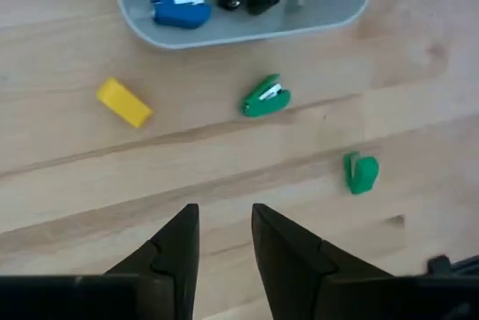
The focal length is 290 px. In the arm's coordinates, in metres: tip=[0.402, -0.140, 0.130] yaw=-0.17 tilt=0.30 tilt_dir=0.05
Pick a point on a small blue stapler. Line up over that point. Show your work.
Small blue stapler: at (176, 18)
Going straight down, the gripper lands at: (163, 141)
Error right in the picture ≈ 0.009 m
Error up in the picture ≈ 0.089 m
Picture right, in the arm's axes = (cos(yaw), sin(yaw)) = (cos(-0.17), sin(-0.17)) = (0.986, -0.169)
Picture up, in the arm's axes = (-sin(yaw), cos(yaw)) = (0.169, 0.986)
Move = error right × picture right + error up × picture up = 0.009 × (0.986, -0.169) + 0.089 × (0.169, 0.986) = (0.024, 0.086) m
Target = tip + move = (0.402, -0.140) + (0.024, 0.086) = (0.426, -0.054) m
Distance to move = √(0.024² + 0.086²) = 0.089 m
Already lined up (within 0.02 m)? 0.089 ≥ 0.02, so no
